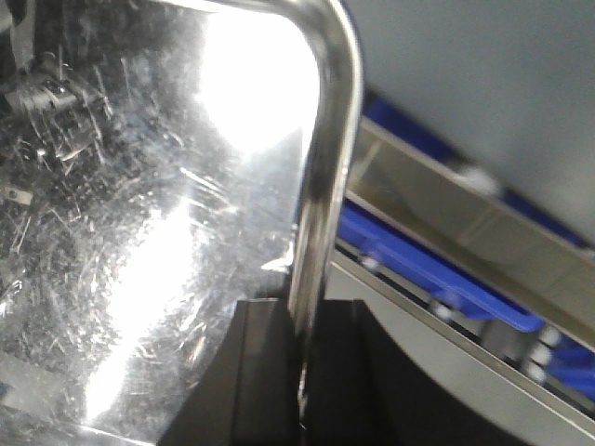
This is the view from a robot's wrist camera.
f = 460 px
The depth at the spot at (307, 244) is 5.4 in.
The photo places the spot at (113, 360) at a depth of 6.3 in.
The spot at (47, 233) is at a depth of 6.0 in.
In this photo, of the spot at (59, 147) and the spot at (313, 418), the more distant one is the spot at (59, 147).
